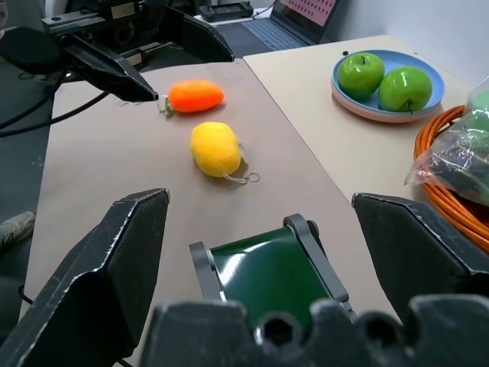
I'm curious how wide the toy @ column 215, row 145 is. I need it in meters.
0.064

